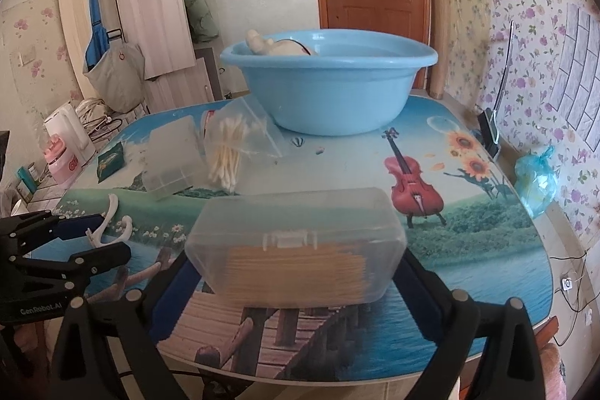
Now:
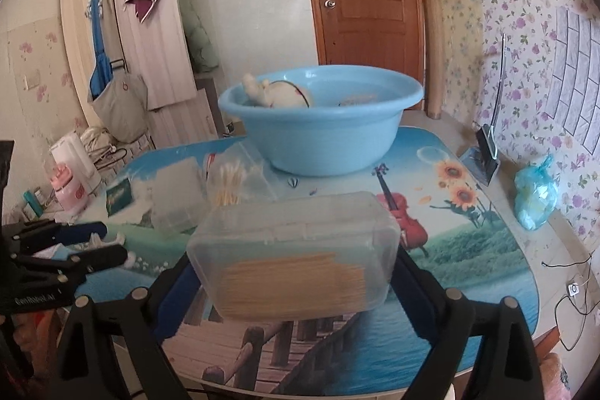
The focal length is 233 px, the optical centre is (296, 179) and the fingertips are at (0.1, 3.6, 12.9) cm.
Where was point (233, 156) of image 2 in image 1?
[234, 112]
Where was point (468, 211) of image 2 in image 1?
[482, 182]
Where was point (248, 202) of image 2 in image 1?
[249, 161]
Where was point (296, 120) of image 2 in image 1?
[303, 69]
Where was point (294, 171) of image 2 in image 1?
[299, 130]
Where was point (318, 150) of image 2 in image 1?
[327, 106]
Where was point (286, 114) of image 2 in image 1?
[293, 61]
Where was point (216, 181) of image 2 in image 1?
[214, 136]
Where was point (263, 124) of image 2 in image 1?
[268, 76]
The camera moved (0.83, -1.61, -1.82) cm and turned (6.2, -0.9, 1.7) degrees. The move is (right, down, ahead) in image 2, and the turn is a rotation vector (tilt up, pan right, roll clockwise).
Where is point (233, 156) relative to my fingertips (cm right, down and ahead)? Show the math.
Same point in image 1: (234, 112)
Lens distortion: too large to triangulate
Estimated depth ≈ 23.2 cm
Right of the camera ≈ -6.5 cm
Down from the camera ≈ -2.4 cm
Offset = (right, down, depth) - fingertips = (-6.5, -2.4, 23.2) - (0.1, 3.6, 12.9) = (-6.6, -6.0, 10.3) cm
Between the fingers? no
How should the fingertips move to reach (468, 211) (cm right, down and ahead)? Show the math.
Same point in image 1: (482, 182)
Lens distortion: too large to triangulate
Estimated depth ≈ 18.1 cm
Right of the camera ≈ 17.0 cm
Down from the camera ≈ 3.1 cm
Offset = (right, down, depth) - fingertips = (17.0, 3.1, 18.1) - (0.1, 3.6, 12.9) = (16.9, -0.5, 5.2) cm
Between the fingers? no
